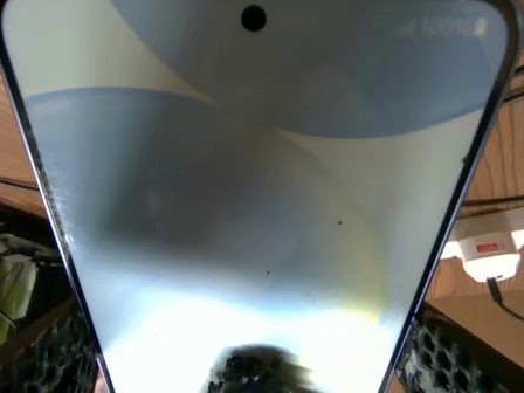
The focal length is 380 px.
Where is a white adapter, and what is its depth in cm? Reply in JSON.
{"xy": [489, 236], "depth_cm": 36.7}
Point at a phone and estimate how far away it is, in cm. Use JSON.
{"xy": [255, 111], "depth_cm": 6.3}
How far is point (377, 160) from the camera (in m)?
0.066
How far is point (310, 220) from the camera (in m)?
0.073
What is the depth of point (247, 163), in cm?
6.8
